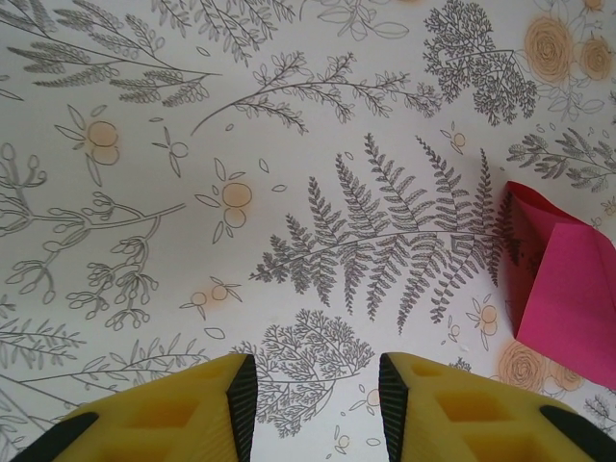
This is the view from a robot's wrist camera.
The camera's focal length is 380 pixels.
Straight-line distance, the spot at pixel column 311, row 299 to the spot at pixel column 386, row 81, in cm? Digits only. 11.6
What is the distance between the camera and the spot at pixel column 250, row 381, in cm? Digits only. 8.6
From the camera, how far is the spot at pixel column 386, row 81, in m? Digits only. 0.191
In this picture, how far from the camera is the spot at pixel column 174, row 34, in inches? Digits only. 6.2
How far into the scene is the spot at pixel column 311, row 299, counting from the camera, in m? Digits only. 0.178
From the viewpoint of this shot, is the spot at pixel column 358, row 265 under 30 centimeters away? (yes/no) yes
